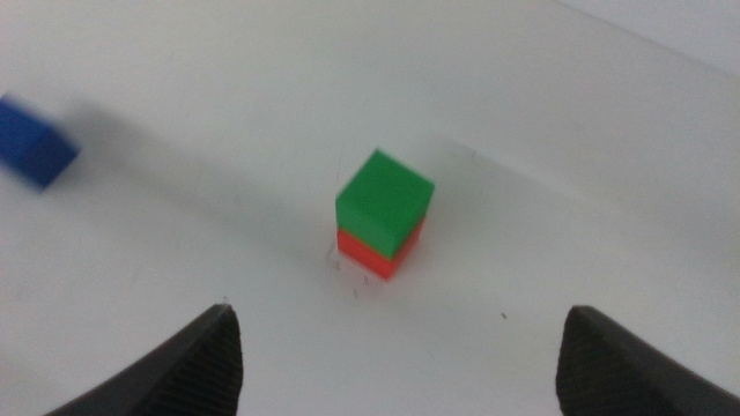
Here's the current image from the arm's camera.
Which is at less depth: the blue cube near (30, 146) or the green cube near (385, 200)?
Of the blue cube near (30, 146) and the green cube near (385, 200), the one in front from the camera's view is the green cube.
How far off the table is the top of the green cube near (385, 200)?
The top of the green cube near (385, 200) is 108 millimetres above the table.
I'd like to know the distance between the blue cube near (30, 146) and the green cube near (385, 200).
The distance separating the blue cube near (30, 146) and the green cube near (385, 200) is roughly 294 millimetres.
